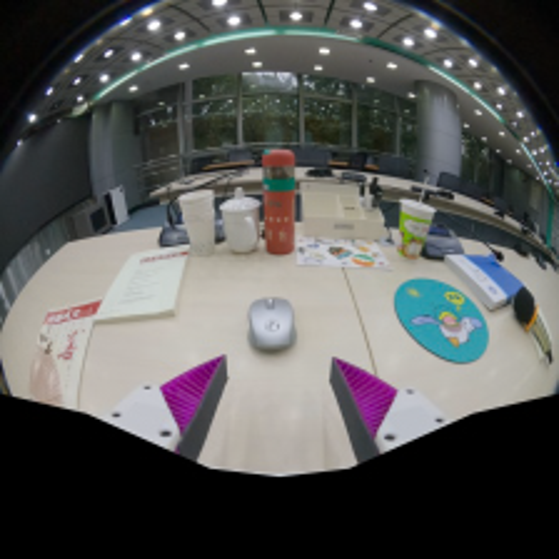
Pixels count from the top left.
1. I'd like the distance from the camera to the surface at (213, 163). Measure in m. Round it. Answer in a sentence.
Looking through the camera, the surface at (213, 163) is about 3.9 metres away.
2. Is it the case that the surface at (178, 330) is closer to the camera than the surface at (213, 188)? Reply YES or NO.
YES
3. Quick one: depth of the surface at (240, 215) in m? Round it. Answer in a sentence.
The depth of the surface at (240, 215) is 0.4 metres.
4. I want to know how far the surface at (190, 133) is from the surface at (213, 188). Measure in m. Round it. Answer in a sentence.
A straight line from the surface at (190, 133) to the surface at (213, 188) would be 4.0 metres long.
